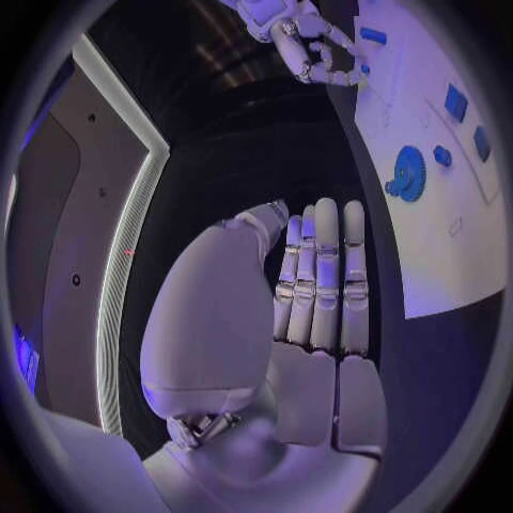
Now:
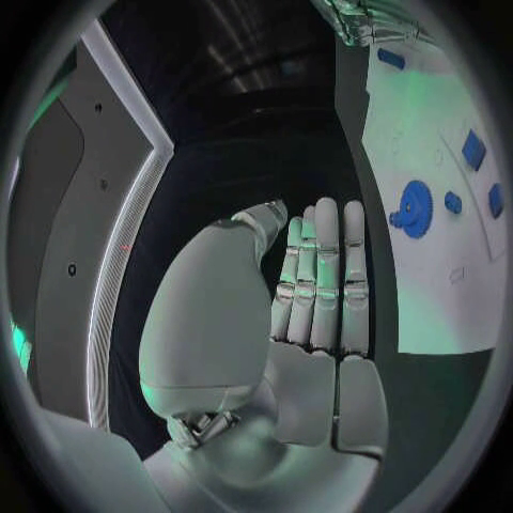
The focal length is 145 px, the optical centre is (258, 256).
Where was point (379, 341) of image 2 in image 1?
[385, 317]
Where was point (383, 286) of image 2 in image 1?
[385, 261]
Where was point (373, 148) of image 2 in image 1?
[366, 125]
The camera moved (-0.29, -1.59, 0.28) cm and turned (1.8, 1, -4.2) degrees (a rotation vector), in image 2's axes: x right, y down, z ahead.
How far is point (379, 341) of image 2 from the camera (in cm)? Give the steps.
Match in image 1: (385, 317)
Lens distortion: too large to triangulate
Estimated depth: about 21.9 cm
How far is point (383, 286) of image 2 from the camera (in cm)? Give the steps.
Match in image 1: (385, 261)
Lens distortion: too large to triangulate
Estimated depth: about 23.9 cm
